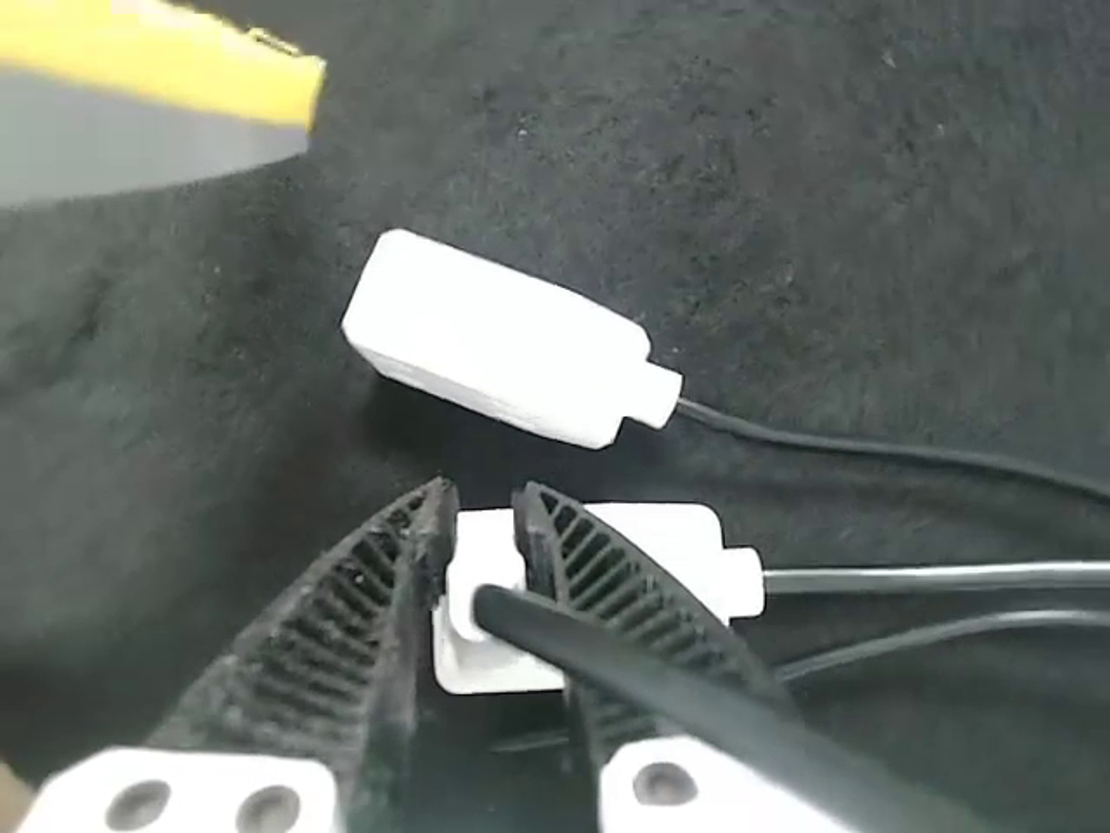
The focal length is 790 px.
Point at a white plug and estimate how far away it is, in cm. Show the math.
Pixel: (495, 339)
Endpoints: (356, 288), (673, 407)
Apparent span = √((673 - 356)² + (407 - 288)²) = 339 px
Actual span ≈ 5.5 cm
Distance = focal length · actual span / apparent span = 790 · 5.5 / 339 = 12.8 cm
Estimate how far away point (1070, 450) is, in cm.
14.4
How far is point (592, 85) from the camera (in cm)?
16.5
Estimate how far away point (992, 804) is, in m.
0.14
